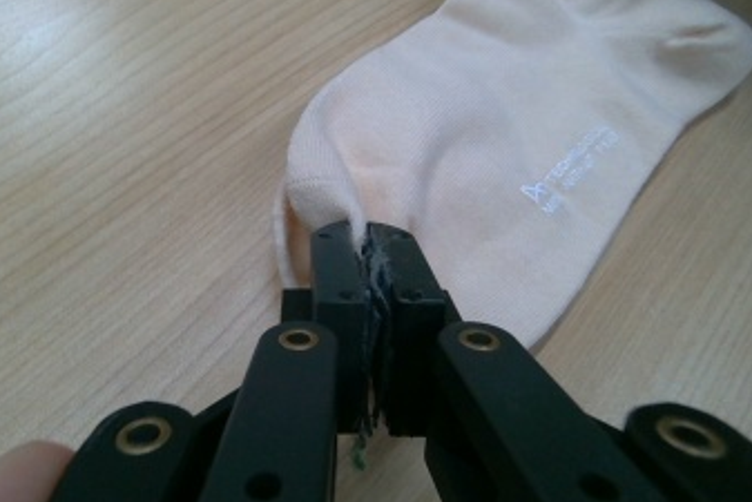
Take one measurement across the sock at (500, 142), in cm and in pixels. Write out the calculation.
Actual size: about 8.3 cm
Endpoints: (380, 49), (613, 229)
Apparent size = sqrt((613 - 380)^2 + (229 - 49)^2) = 294 px
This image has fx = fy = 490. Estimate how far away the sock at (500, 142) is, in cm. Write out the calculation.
Depth = focal length * actual size / apparent size = 490 * 8.3 / 294 = 13.8 cm
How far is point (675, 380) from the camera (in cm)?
12.0
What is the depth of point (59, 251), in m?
0.123
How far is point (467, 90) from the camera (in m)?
0.140
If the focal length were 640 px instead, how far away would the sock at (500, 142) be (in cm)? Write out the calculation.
Depth = focal length * actual size / apparent size = 640 * 8.3 / 294 = 18.1 cm
